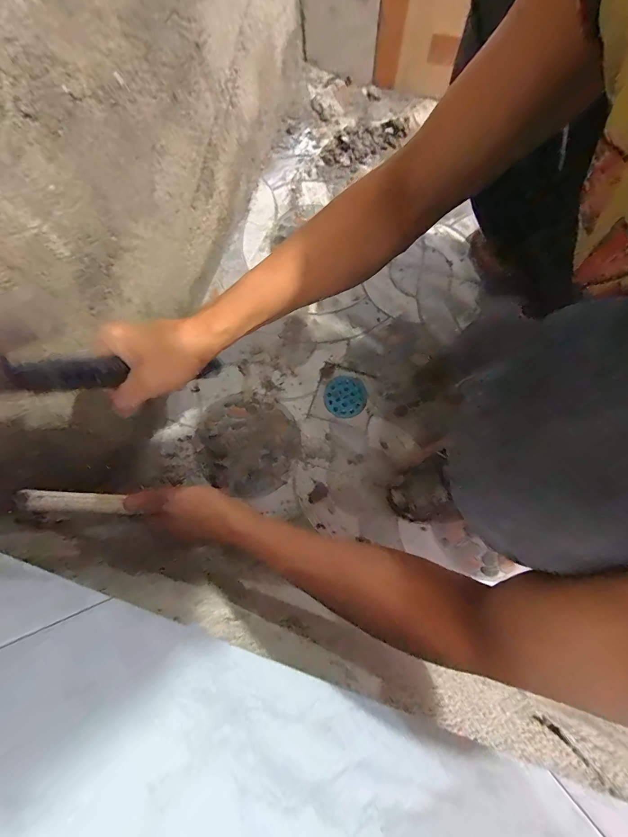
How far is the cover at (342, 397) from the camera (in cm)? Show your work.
Edges: (323, 397), (367, 397)
True size ~ 7.9 cm
Apparent size = 367 - 323 = 44 px
Focal length ~ 340 px
Depth = focal length * true size / apparent size = 340 * 7.9 / 44 = 61.0 cm
